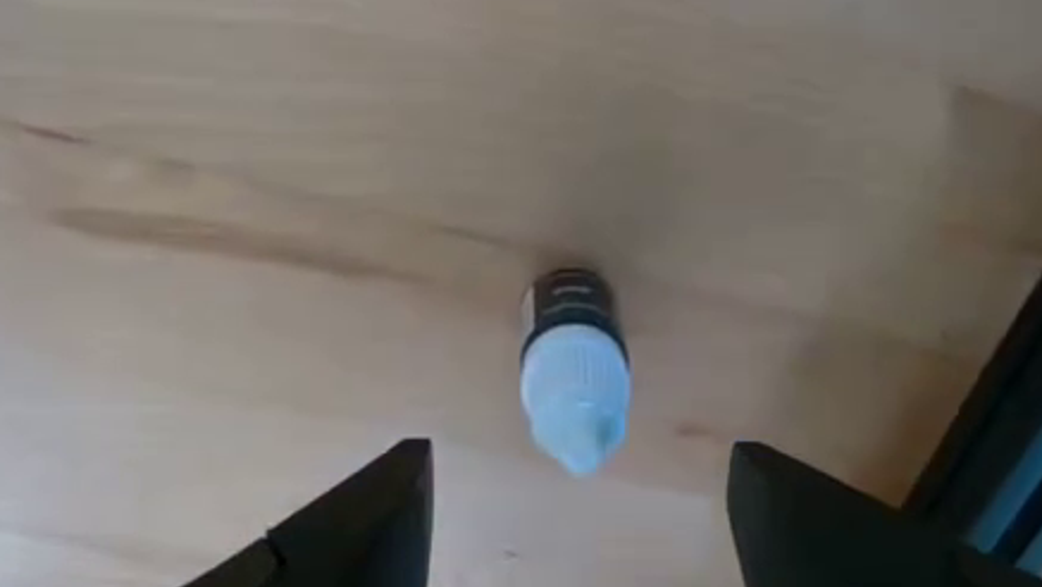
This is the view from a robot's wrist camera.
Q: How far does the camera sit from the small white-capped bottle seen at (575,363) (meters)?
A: 0.121 m.
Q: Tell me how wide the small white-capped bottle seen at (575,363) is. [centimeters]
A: 1.7 cm.
